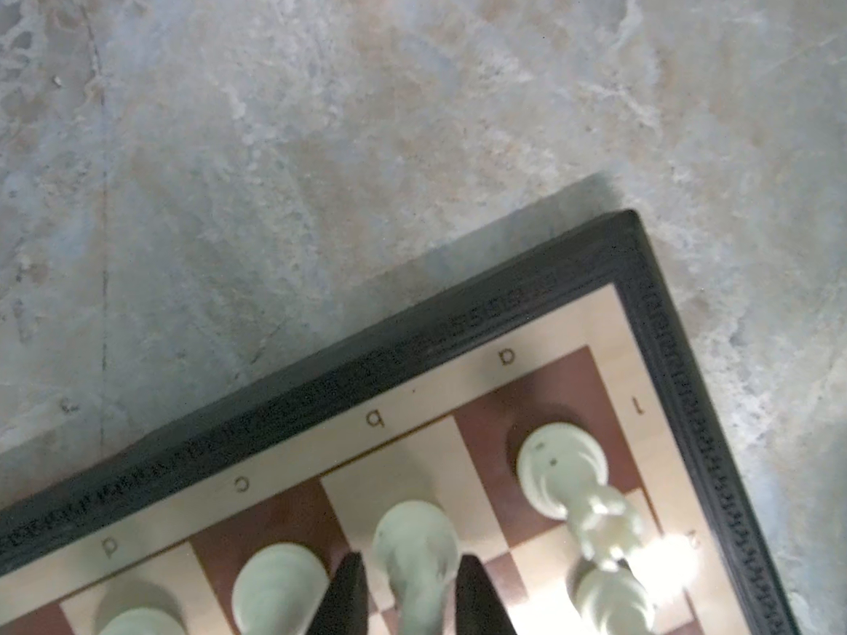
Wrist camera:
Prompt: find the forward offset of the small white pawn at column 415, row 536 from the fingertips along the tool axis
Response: 0.009 m.

